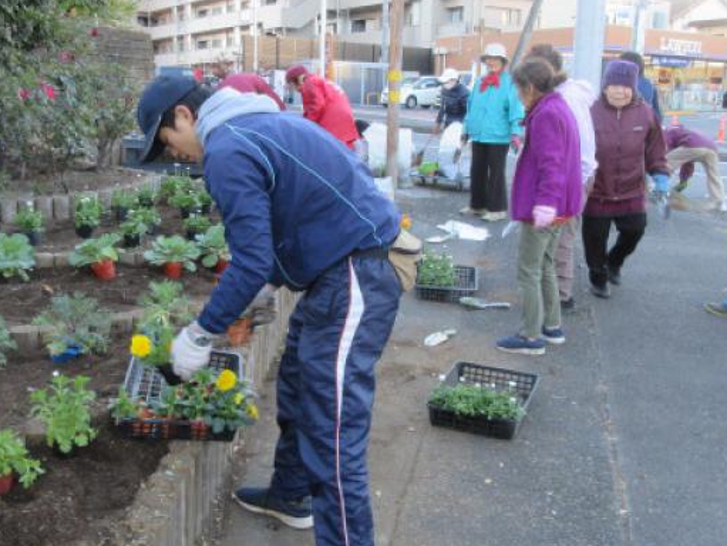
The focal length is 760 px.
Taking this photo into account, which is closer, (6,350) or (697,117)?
(6,350)

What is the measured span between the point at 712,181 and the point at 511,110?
332 cm

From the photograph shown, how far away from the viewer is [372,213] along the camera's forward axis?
2500mm

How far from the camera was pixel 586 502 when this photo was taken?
3.25 meters

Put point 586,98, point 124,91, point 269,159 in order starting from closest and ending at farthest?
point 269,159
point 586,98
point 124,91

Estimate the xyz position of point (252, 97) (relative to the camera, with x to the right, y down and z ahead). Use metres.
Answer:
(-0.36, -0.57, 2.45)

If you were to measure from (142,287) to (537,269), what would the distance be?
2.42m

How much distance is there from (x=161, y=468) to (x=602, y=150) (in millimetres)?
4315

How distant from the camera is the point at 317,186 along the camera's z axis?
2410 mm

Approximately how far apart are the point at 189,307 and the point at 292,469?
1.44m

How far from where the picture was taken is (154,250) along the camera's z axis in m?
4.95

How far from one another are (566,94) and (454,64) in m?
38.2

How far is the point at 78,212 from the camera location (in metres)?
5.89

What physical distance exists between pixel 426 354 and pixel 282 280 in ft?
7.85

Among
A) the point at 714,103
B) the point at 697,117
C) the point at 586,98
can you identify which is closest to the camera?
the point at 586,98

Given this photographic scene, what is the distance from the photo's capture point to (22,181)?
7.28 m

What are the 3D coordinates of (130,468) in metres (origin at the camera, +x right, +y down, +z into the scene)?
(-0.84, 0.70, 2.71)

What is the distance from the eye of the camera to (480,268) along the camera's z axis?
6.90 m

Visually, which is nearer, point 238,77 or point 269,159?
point 269,159

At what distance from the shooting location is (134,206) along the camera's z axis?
6.47 m

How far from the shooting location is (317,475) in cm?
247

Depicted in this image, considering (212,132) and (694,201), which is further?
(694,201)

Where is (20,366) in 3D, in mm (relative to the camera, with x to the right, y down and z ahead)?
(-1622, 441, 3508)
